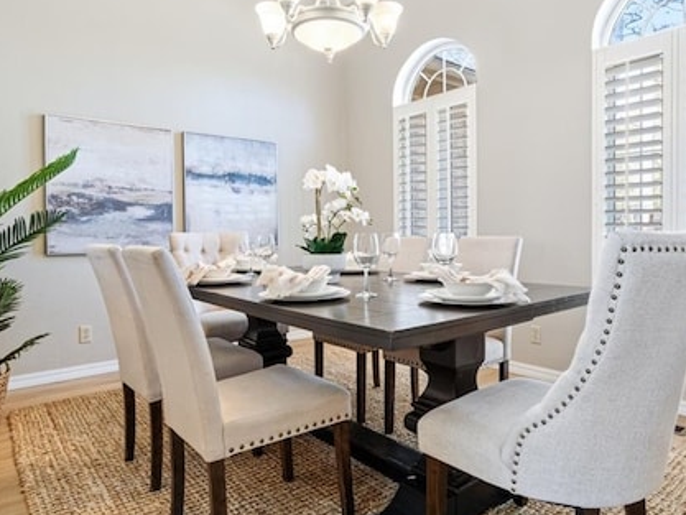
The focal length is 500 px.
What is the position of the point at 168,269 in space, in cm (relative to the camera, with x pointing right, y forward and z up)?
(-49, 143, -3)

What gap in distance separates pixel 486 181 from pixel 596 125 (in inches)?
34.6

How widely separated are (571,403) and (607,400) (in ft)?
0.25

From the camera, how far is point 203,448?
151cm

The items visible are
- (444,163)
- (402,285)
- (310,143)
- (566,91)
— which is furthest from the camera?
(310,143)

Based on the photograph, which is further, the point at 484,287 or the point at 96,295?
the point at 96,295

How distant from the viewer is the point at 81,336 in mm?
3607

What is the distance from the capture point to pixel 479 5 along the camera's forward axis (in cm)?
362

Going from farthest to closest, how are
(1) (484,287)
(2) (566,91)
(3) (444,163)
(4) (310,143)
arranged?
(4) (310,143) → (3) (444,163) → (2) (566,91) → (1) (484,287)

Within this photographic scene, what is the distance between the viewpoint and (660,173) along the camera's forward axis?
2724 mm

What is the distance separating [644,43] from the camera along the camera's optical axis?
9.01 feet

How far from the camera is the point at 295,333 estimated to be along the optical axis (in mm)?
4799

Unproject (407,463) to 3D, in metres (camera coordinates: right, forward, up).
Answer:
(0.23, 1.81, -0.72)

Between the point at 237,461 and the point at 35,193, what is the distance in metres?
2.33

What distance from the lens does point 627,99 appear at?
9.37 ft

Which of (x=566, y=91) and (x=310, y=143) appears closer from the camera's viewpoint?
(x=566, y=91)

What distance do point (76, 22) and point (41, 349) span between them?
2260 millimetres

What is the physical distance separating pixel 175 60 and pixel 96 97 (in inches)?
27.1

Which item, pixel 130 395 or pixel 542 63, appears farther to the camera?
pixel 542 63

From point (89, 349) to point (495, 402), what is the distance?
3105mm

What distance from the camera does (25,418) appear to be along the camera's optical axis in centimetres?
285

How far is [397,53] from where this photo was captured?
14.3 feet

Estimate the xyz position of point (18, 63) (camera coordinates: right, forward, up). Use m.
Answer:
(-2.12, 3.27, 1.28)
